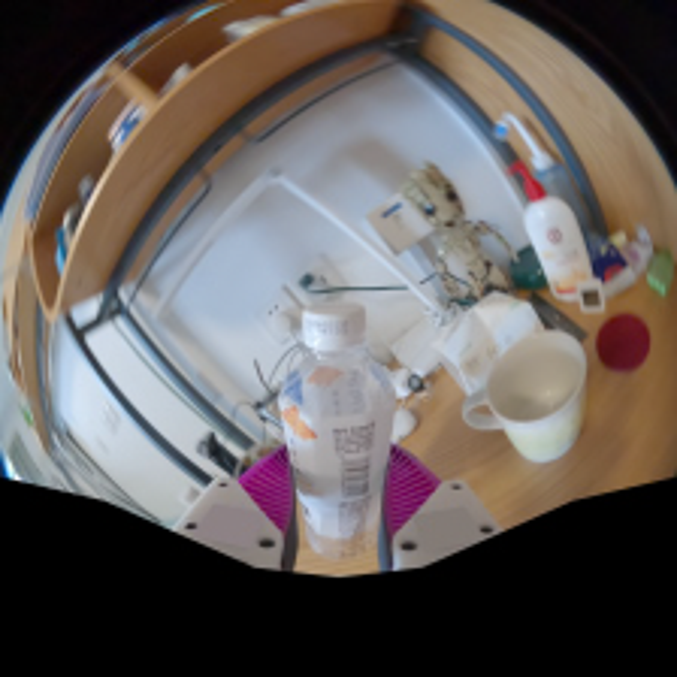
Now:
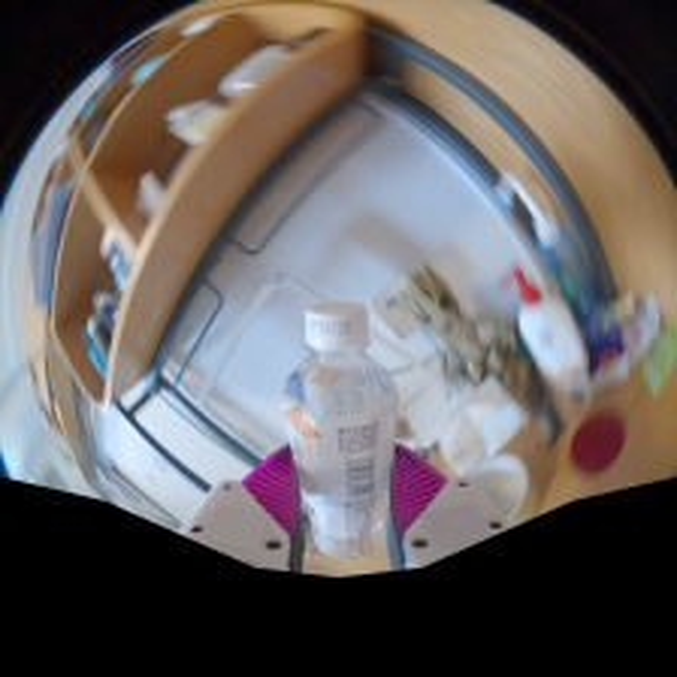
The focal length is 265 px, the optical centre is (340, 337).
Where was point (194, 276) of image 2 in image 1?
[185, 166]
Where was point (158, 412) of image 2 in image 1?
[111, 354]
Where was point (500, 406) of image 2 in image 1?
[512, 306]
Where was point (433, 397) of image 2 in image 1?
[423, 327]
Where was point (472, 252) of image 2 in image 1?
[466, 188]
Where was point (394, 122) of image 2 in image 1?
[402, 74]
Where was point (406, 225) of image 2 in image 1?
[404, 152]
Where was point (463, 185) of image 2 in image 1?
[461, 131]
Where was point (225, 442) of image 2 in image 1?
[178, 383]
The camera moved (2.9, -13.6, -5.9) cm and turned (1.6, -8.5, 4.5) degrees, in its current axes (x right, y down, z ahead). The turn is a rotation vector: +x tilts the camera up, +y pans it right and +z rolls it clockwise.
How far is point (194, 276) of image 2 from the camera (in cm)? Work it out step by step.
Match in image 1: (185, 166)
Lens distortion: too large to triangulate
Estimated depth ≈ 37.3 cm
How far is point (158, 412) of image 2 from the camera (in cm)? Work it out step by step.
Match in image 1: (111, 354)
Lens distortion: too large to triangulate
Estimated depth ≈ 70.7 cm
